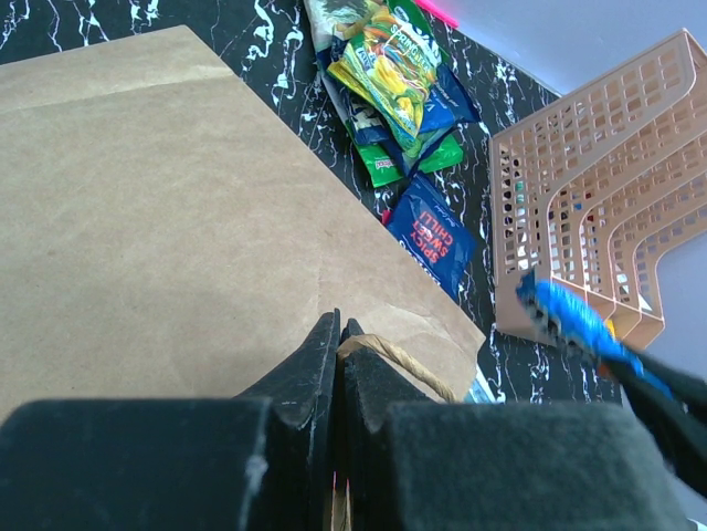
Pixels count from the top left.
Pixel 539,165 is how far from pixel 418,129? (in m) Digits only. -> 0.200
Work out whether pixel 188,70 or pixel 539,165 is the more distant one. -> pixel 539,165
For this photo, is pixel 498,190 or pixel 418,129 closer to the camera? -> pixel 418,129
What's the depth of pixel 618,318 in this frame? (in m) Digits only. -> 0.686
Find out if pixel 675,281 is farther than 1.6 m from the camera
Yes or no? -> no
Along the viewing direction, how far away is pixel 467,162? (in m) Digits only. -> 0.658
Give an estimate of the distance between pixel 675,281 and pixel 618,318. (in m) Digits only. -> 0.170
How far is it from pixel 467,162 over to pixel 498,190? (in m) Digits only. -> 0.065
